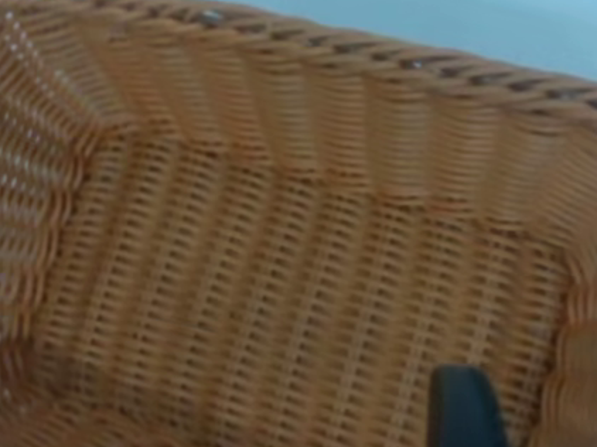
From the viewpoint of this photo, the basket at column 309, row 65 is 12 inches away.
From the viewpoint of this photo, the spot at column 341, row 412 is 14 inches away.
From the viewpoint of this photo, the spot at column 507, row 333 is 13 inches away.
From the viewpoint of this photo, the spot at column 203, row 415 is 14 inches away.
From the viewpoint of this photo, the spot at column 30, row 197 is 15 inches away.
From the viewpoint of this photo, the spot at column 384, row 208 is 14 inches away.
